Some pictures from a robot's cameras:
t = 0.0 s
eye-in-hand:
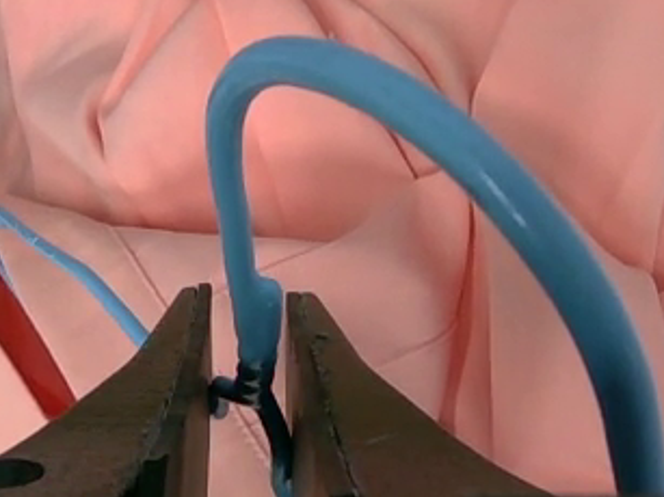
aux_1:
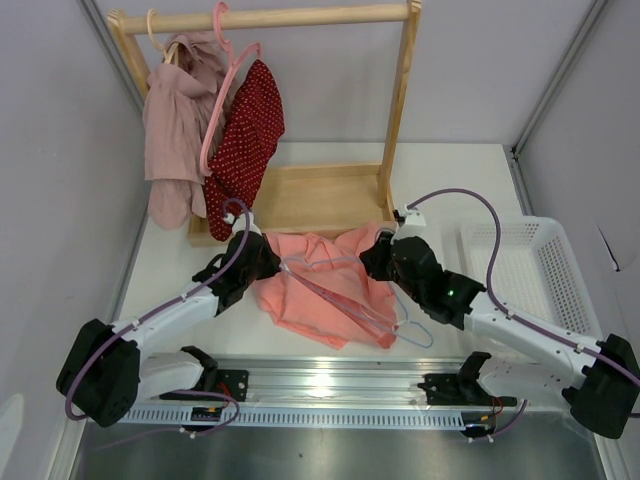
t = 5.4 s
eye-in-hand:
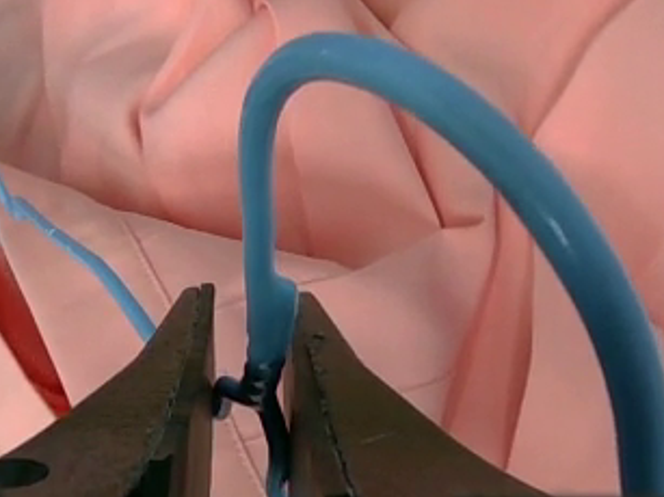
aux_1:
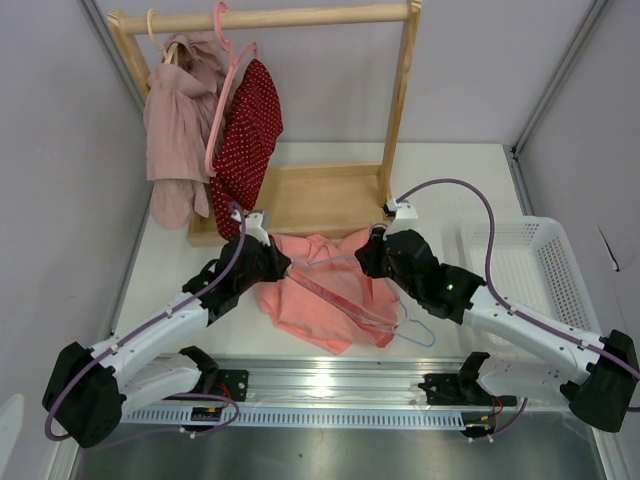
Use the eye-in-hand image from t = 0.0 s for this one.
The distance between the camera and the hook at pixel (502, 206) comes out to 9.3 cm.
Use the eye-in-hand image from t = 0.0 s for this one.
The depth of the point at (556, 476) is 25.7 cm.
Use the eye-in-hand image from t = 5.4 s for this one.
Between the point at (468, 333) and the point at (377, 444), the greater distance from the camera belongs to the point at (468, 333).
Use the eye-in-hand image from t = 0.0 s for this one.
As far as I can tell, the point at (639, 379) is 9.7 cm from the camera.
